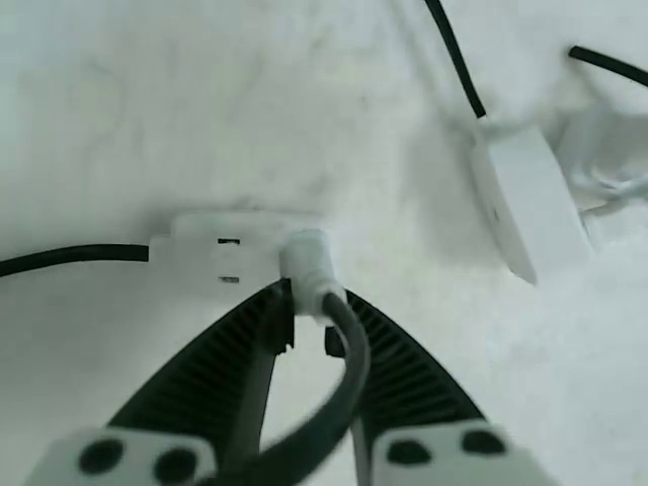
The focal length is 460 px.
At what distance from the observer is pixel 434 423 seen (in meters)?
0.083

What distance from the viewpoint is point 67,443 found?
7.4 cm

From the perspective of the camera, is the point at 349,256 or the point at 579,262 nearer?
the point at 579,262

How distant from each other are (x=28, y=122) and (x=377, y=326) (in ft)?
0.426

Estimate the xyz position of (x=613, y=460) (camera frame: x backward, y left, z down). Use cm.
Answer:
(-18.7, -12.0, 9.1)

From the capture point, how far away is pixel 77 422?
0.162 meters

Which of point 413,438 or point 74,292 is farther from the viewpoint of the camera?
point 74,292

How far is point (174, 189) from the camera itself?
0.158 meters

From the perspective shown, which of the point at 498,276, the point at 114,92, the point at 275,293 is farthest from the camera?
the point at 498,276

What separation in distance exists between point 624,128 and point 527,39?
0.154 feet

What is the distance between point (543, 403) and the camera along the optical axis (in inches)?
7.09

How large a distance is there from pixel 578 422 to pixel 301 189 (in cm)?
14.3

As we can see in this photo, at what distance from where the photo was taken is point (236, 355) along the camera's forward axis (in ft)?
0.336

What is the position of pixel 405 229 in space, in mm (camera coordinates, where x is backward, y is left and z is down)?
(-167, -32, -2)

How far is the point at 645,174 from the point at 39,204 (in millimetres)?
191

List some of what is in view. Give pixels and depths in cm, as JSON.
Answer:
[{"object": "table", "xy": [152, 100], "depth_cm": 15.4}, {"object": "white socket block", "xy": [208, 258], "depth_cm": 16.1}, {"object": "white plug", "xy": [306, 265], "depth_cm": 13.7}]

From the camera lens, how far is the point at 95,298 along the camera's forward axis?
159 millimetres

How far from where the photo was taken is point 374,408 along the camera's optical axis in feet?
0.291
